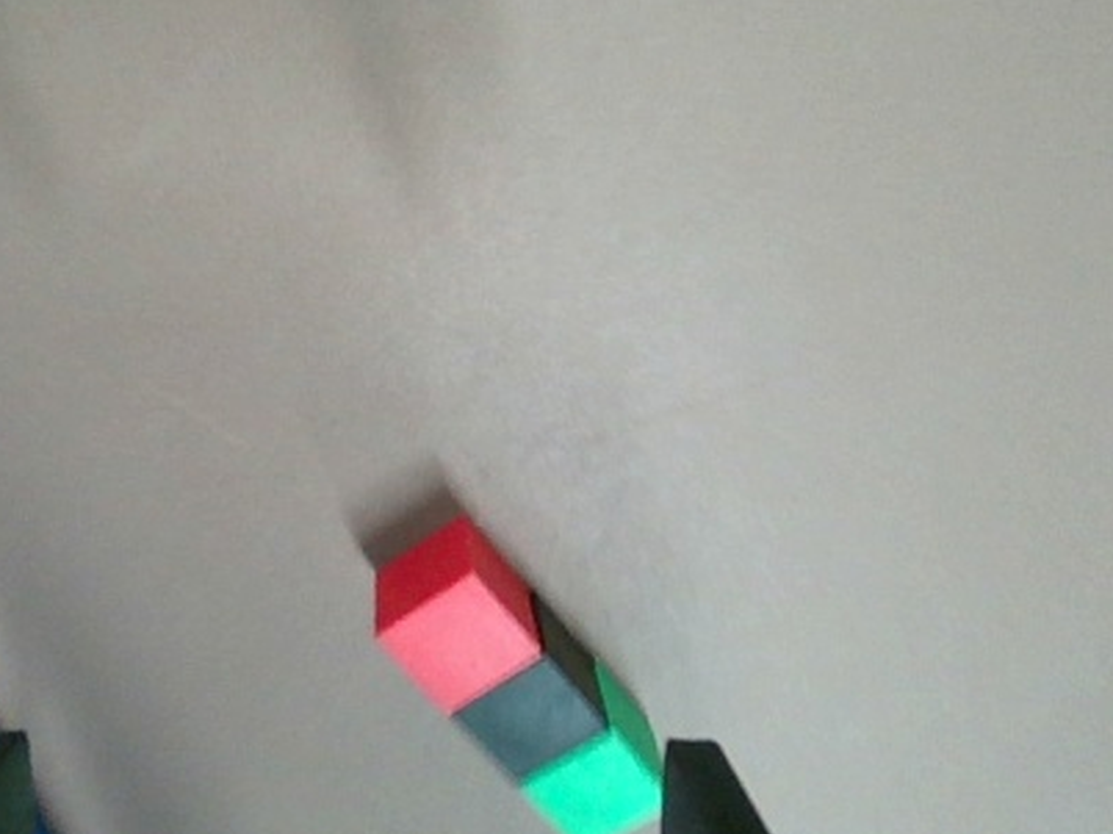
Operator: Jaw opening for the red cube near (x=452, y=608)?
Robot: 4.1 cm
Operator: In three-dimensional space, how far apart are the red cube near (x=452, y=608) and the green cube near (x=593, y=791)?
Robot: 7.4 cm
